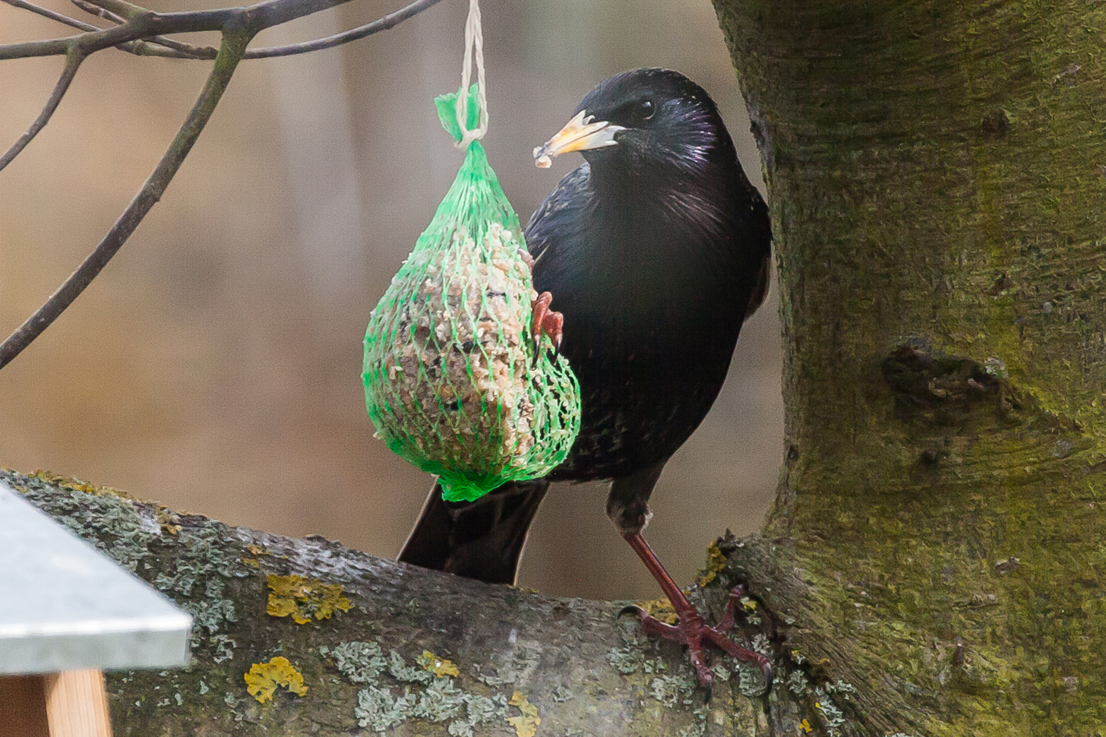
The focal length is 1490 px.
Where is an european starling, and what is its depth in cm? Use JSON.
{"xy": [627, 320], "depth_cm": 49.5}
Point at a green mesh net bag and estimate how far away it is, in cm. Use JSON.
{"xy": [466, 347], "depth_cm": 38.8}
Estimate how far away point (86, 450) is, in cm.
64.8
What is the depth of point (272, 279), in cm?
66.3
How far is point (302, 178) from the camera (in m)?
0.662
